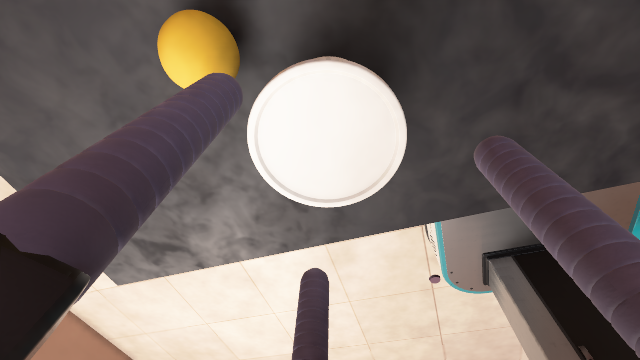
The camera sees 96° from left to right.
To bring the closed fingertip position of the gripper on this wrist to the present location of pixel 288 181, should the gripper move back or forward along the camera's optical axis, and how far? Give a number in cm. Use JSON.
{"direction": "forward", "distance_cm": 6.6}

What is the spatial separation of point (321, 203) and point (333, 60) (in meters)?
0.100

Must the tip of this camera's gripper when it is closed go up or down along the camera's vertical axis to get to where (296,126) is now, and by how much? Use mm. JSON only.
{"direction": "up", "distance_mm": 36}

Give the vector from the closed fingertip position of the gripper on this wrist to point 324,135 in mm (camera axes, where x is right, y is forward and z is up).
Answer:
(-8, 46, 30)

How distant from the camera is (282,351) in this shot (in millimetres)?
1693

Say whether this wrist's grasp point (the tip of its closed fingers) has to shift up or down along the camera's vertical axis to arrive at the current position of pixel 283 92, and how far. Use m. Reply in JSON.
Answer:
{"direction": "up", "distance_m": 0.054}

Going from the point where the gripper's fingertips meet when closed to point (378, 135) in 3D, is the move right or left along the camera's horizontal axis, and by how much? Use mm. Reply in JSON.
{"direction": "right", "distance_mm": 26}

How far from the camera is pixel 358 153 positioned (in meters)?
0.192

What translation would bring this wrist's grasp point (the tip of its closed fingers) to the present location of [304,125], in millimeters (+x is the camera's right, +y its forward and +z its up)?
(-21, 42, 36)

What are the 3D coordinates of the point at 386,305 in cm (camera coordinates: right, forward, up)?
(32.7, 141.1, -61.7)

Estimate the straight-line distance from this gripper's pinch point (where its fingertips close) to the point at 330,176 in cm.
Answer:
6.3

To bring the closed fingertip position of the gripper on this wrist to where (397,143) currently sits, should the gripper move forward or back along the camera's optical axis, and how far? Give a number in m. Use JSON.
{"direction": "forward", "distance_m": 0.045}

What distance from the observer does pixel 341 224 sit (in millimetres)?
323

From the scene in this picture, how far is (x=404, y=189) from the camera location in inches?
11.57

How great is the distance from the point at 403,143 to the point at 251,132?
98 mm

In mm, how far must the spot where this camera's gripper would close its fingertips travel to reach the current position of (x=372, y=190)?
70

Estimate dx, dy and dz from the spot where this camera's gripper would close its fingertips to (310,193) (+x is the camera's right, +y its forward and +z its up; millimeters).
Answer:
(-18, 71, -9)

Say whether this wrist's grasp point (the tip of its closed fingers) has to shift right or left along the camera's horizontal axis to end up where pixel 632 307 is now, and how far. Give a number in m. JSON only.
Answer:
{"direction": "right", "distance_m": 0.052}

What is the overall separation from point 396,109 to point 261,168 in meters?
0.097

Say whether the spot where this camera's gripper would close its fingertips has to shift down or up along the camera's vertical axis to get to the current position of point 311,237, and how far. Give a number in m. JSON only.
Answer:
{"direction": "down", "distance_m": 0.066}
